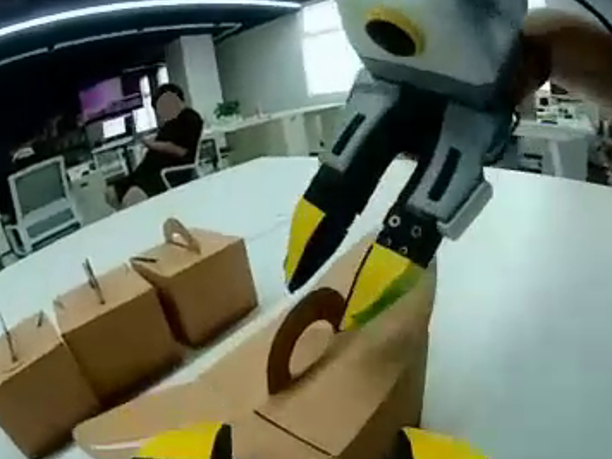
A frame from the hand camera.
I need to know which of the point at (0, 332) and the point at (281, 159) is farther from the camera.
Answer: the point at (281, 159)
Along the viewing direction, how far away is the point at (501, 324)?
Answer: 0.30 m
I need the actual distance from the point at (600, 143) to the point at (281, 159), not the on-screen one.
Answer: 3.69 m
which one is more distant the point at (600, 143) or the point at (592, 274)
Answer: the point at (600, 143)
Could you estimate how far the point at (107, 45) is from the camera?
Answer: 4.49 m
